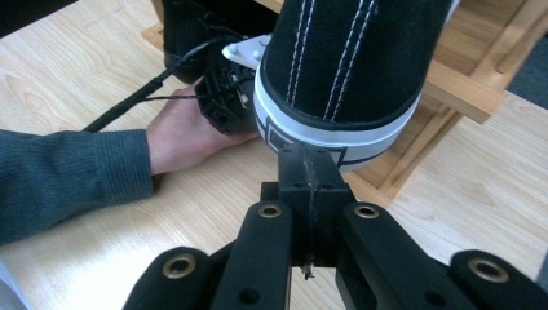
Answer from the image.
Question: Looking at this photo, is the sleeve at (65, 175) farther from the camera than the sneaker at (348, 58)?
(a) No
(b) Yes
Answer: b

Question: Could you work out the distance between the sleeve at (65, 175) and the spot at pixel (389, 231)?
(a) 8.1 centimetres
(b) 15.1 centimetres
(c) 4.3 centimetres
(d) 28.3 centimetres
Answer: d

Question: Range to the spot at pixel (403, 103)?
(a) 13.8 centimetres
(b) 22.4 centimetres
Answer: a

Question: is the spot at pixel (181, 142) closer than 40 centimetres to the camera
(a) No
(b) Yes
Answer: b

